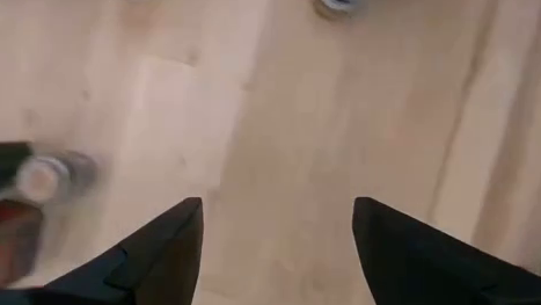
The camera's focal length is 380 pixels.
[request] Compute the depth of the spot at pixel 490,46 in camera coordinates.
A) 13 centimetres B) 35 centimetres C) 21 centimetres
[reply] B
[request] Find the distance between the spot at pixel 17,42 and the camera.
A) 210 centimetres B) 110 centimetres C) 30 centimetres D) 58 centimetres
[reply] C
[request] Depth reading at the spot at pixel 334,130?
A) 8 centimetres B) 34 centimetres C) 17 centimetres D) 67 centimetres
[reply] B
